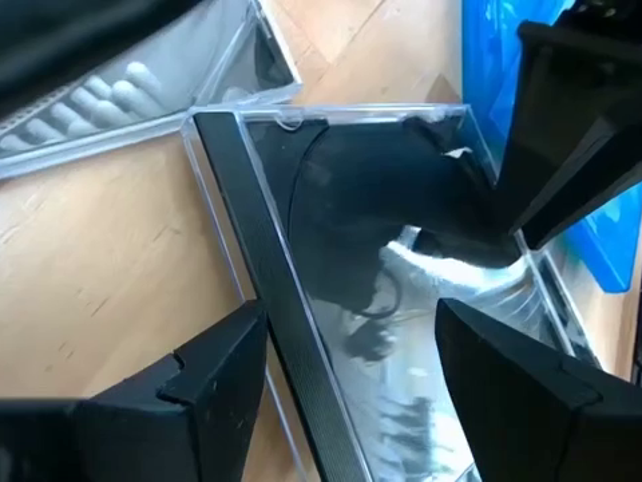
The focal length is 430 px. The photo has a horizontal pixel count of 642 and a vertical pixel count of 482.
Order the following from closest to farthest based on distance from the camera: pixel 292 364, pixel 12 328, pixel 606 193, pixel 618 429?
pixel 618 429, pixel 12 328, pixel 292 364, pixel 606 193

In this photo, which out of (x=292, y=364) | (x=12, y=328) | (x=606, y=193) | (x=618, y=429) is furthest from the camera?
(x=606, y=193)

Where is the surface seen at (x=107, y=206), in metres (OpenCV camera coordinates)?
(-0.060, -0.010, 0.121)

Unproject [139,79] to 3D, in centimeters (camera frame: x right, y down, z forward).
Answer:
(-5.6, -5.0, 13.3)

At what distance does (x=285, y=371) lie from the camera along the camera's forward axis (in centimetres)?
13.2

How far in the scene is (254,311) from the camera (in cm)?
9.7

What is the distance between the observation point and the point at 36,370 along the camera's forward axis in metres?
0.104

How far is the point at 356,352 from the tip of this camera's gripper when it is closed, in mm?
55

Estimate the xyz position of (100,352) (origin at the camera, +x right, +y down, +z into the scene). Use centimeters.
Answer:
(-5.9, 3.0, 11.5)

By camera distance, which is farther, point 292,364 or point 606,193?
point 606,193

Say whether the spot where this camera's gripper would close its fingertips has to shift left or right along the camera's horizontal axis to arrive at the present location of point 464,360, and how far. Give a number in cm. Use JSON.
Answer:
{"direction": "right", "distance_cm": 2.0}

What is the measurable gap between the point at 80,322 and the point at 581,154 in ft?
0.555

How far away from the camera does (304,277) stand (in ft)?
0.495

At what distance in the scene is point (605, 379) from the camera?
0.212 ft

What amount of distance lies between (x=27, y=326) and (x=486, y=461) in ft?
0.354

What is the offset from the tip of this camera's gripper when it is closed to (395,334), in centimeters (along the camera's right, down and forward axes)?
(2.0, 1.7, 6.3)

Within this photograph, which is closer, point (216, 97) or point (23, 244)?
point (23, 244)

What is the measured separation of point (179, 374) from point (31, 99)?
91 millimetres

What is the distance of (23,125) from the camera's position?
4.33 inches

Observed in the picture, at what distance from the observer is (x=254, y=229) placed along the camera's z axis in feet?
0.454

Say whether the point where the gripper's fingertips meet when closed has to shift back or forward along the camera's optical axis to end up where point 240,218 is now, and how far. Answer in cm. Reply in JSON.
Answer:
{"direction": "forward", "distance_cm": 2.7}

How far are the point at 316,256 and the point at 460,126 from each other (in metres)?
0.113

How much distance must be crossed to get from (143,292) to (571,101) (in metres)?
0.154

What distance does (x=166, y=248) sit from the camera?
0.130 meters

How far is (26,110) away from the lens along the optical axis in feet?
0.364

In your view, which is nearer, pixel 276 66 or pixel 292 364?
pixel 292 364

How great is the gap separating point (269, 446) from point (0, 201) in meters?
0.103
